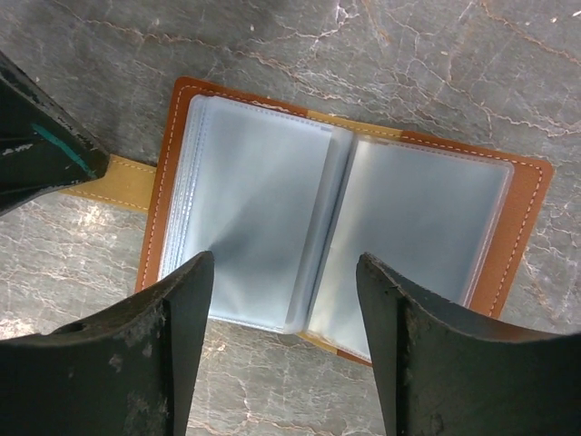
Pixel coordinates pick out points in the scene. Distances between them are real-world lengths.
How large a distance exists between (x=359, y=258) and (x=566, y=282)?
0.402ft

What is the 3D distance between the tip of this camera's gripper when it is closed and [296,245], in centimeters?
1.0

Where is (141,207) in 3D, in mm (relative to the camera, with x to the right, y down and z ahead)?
(-66, -5, 159)

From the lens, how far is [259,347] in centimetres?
17.8

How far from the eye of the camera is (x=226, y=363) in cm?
17.8

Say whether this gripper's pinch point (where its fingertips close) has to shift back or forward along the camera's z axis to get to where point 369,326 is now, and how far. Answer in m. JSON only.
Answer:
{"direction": "back", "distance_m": 0.021}

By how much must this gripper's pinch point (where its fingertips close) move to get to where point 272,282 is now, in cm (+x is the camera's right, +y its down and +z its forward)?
(-0.5, 1.0, 0.8)

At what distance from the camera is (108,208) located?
15.8 cm

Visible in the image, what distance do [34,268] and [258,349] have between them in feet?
0.363

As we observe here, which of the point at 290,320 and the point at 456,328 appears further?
the point at 290,320

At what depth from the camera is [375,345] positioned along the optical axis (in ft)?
0.397

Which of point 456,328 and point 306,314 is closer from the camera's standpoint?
point 456,328

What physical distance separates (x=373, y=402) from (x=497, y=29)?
0.194 metres

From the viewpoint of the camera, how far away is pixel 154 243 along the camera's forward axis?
15.9 centimetres

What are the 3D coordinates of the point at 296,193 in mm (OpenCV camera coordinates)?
(3, -11, 152)

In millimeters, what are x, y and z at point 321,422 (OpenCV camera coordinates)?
(18, 109, 189)

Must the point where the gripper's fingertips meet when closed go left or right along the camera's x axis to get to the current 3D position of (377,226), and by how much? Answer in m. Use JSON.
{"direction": "right", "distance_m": 0.040}

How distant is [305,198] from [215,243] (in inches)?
1.71

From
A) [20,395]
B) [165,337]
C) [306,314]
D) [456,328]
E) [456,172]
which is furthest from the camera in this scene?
[306,314]

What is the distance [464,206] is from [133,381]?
134mm

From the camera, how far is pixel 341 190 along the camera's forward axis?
15.6 cm

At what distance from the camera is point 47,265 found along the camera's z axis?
0.161 metres

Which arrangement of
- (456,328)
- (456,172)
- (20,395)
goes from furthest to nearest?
(456,172) → (456,328) → (20,395)

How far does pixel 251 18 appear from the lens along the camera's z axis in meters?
0.150

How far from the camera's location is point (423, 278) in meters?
0.152

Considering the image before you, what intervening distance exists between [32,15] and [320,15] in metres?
0.118

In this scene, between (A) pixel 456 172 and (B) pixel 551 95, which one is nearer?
(A) pixel 456 172
